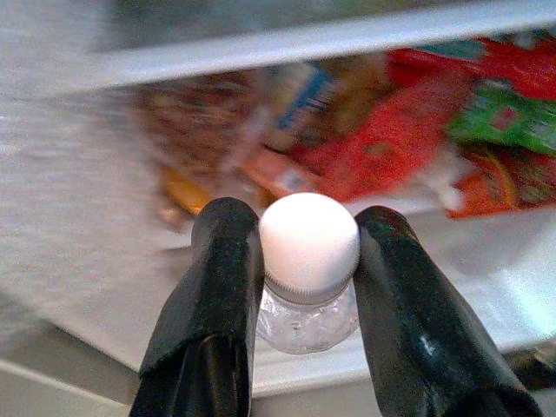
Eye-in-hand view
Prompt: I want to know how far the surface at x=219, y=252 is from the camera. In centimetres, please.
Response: That's 7.0 centimetres.

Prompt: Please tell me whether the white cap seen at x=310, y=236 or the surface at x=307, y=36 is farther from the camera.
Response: The more distant is the surface at x=307, y=36.

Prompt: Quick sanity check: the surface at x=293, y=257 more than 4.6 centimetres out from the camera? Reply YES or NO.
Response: YES.

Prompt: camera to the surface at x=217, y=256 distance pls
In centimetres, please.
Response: Roughly 6.9 centimetres.

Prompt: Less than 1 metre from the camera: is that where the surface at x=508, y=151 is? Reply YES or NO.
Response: YES.

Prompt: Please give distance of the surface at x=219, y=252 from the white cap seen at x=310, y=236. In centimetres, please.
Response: It's about 2.7 centimetres.

